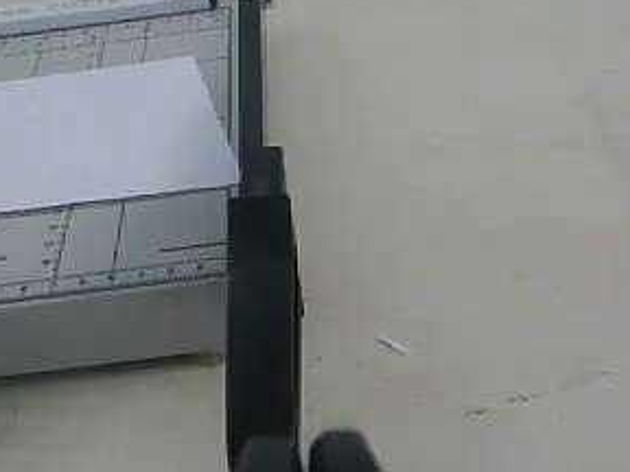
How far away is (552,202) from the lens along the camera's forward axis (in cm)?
43.2

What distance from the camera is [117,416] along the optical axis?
36.7 cm

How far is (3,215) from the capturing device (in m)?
0.40

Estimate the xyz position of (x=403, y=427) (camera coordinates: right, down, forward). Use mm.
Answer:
(29, 62, 349)

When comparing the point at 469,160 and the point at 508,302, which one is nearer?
the point at 508,302

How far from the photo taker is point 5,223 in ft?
1.31

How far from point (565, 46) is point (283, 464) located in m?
0.45

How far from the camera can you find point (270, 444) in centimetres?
11.3

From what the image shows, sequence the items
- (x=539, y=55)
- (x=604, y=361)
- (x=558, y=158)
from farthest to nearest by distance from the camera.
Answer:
1. (x=539, y=55)
2. (x=558, y=158)
3. (x=604, y=361)

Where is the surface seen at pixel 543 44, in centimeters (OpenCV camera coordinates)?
(11.2, -9.4, 53.1)

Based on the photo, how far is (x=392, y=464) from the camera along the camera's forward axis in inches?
13.32

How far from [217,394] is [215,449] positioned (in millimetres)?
24

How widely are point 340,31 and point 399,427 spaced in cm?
27.6

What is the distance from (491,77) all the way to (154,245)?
21.0cm

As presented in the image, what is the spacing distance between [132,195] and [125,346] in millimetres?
60

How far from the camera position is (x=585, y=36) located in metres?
0.53

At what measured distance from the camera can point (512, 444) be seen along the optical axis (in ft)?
1.11

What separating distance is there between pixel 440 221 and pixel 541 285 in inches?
2.12

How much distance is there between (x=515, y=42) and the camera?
53.6 cm

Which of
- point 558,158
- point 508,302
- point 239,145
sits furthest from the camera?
point 558,158

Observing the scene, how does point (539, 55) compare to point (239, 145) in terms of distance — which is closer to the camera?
point (239, 145)

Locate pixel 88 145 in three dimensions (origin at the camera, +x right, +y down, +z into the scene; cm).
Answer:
(-9.2, -3.7, 43.4)

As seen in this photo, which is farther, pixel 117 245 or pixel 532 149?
pixel 532 149
